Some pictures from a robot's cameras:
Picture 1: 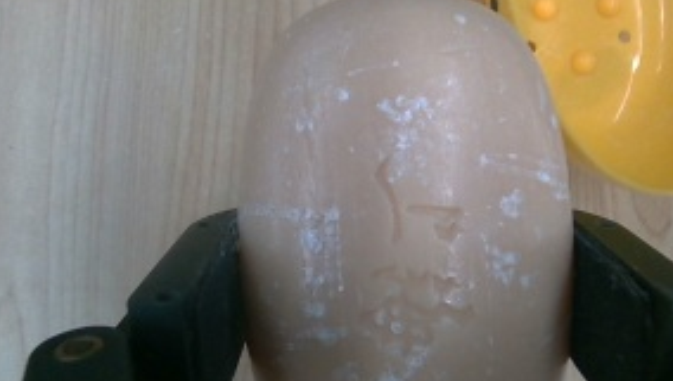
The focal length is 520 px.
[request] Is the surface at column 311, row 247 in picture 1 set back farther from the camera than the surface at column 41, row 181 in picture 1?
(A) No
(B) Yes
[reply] (A)
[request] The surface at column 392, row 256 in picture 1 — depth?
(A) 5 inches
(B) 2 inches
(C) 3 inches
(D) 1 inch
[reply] (C)
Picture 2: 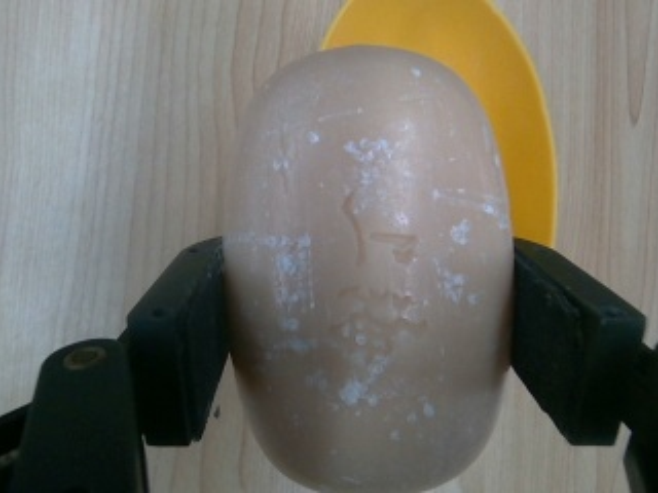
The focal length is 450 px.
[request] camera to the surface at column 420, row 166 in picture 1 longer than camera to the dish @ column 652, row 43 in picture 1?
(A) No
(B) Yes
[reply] (A)
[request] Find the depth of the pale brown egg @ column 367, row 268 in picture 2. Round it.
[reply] 3 inches
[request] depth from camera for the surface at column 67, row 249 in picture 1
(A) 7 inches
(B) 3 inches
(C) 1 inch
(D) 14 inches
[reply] (A)
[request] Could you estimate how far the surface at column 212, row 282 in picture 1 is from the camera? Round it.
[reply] 3 inches
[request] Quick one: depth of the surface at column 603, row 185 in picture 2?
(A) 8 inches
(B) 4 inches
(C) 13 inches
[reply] (A)
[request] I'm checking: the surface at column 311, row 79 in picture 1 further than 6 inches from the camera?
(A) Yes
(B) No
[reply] (B)
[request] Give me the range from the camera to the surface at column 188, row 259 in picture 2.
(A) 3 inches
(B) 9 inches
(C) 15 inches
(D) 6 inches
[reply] (A)
